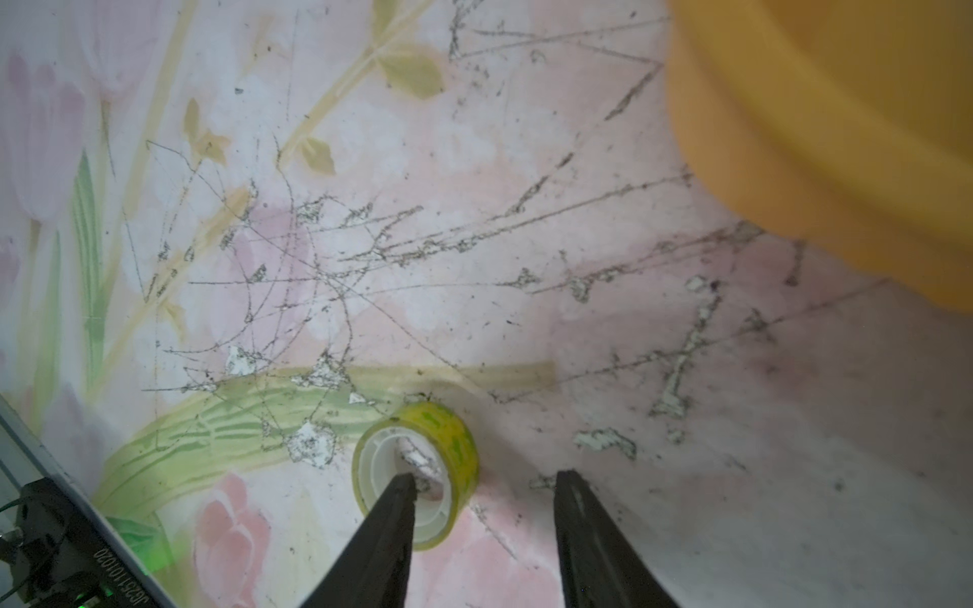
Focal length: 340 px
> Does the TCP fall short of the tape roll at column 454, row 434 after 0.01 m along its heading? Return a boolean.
True
